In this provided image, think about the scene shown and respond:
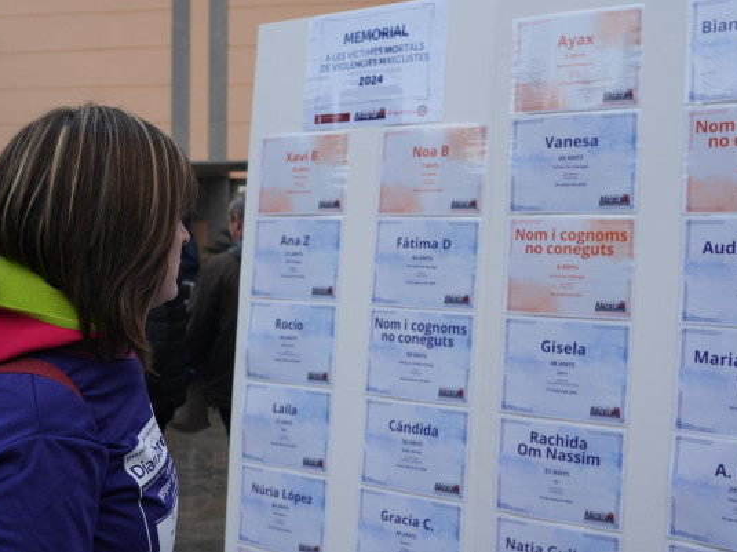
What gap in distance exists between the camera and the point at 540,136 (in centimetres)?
213

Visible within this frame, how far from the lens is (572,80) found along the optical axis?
210 centimetres

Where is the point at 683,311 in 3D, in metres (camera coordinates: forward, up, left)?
(1.91, -0.09, -0.75)

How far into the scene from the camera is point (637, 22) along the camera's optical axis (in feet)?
6.60

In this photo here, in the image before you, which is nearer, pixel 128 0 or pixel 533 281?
pixel 533 281

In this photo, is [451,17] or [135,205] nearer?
[135,205]

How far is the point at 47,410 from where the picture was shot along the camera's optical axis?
0.94 m

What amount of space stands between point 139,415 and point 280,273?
4.76 feet

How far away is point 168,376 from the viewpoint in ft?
12.4

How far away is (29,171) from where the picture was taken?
105cm

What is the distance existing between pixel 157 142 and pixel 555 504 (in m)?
1.46

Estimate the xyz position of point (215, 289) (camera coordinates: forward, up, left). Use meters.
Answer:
(4.08, -0.07, 0.79)

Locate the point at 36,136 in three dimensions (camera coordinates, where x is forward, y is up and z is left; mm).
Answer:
(1070, 189, 451)

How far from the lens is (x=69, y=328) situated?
1.03 meters

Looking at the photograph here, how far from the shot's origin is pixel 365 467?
237cm

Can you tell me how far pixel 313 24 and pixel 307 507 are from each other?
1.53 metres

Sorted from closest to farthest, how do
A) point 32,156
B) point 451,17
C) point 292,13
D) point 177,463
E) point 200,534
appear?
point 32,156 → point 451,17 → point 200,534 → point 177,463 → point 292,13

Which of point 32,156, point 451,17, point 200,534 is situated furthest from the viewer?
point 200,534

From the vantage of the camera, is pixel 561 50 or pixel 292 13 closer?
pixel 561 50

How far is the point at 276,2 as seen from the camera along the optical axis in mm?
10634

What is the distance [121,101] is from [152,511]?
35.0ft

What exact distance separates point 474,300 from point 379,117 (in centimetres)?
63

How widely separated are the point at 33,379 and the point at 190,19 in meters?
10.5
